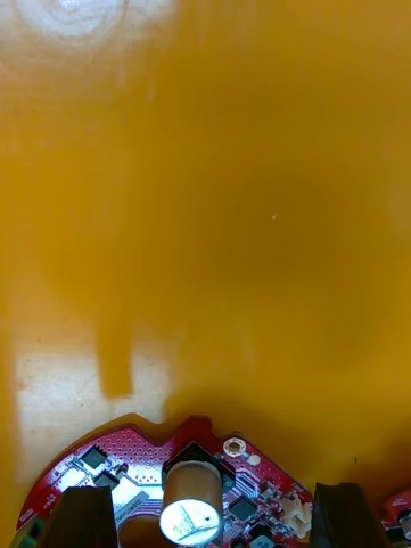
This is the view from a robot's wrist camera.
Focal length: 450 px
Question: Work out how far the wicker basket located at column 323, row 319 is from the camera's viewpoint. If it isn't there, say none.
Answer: none

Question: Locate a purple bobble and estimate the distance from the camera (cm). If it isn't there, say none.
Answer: none

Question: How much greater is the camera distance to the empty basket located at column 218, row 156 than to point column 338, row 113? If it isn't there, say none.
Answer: none

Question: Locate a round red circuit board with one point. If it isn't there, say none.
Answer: column 244, row 497

